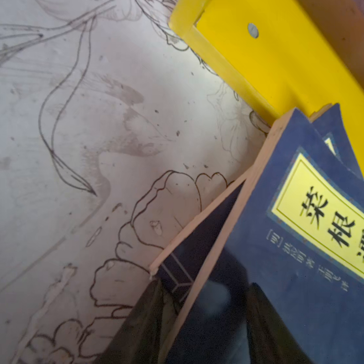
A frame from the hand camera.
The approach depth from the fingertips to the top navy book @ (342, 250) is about 2.2 cm.
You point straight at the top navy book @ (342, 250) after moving 7.4 cm right and 0.2 cm up.
